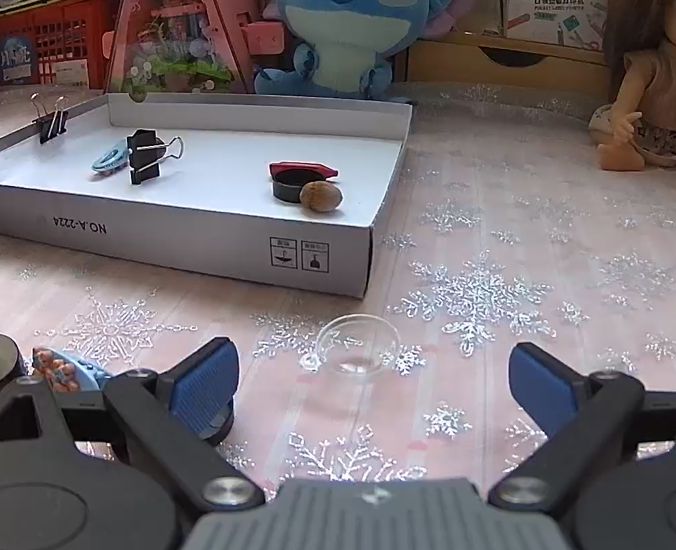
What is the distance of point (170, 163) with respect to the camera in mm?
359

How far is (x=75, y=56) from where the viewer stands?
0.574 meters

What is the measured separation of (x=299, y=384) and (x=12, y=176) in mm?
302

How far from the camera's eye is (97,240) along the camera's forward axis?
0.794 feet

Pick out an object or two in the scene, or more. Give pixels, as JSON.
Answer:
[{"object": "clear glass dish", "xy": [359, 343]}]

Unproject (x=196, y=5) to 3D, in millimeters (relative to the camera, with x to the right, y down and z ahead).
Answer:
(-150, -270, 451)

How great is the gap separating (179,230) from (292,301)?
0.062 meters

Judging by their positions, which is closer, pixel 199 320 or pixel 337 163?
pixel 199 320

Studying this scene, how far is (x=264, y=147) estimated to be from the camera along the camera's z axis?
392 mm

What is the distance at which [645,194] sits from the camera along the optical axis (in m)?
0.333

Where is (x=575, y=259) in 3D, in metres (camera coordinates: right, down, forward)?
(0.129, -0.007, 0.256)

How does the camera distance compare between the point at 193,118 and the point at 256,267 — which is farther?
the point at 193,118

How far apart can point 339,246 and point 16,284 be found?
6.57 inches

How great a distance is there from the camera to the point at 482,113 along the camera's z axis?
49.5 centimetres

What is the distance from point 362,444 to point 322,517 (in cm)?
10.8

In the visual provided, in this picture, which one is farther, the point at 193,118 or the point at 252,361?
the point at 193,118

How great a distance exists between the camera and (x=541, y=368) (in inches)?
4.33

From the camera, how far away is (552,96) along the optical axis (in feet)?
1.615
